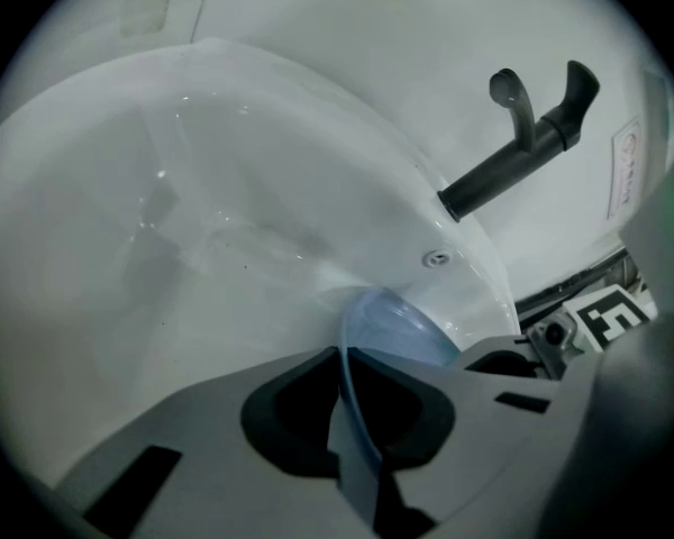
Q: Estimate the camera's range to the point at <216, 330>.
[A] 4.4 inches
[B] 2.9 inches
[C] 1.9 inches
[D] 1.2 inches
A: A
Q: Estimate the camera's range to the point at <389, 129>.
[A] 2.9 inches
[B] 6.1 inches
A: B
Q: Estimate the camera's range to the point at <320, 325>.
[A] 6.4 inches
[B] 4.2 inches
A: A
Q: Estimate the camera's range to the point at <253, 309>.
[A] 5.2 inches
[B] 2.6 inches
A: A
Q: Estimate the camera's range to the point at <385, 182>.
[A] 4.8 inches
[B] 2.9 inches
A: A
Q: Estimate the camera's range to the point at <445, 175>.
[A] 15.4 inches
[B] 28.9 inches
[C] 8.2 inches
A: C
